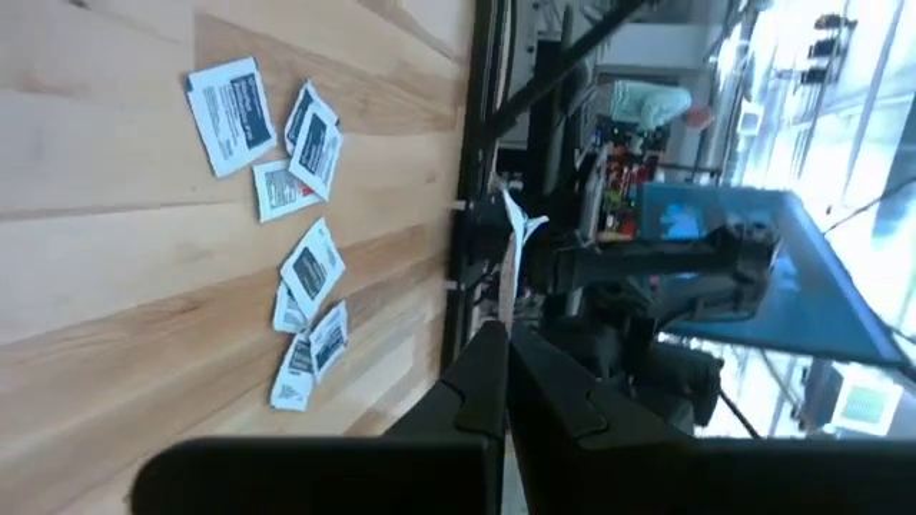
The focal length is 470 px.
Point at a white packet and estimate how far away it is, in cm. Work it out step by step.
Position in the image: (226, 99)
Endpoints: (217, 66), (249, 162)
Span in pixels = √((249 − 217)² + (162 − 66)²) = 101 px
Real span ≈ 5.1 cm
Distance = focal length × real span ÷ span in pixels = 470 × 5.1 ÷ 101 = 23.7 cm
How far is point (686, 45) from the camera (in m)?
3.574
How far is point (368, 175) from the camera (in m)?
0.385
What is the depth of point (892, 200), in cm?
307.5
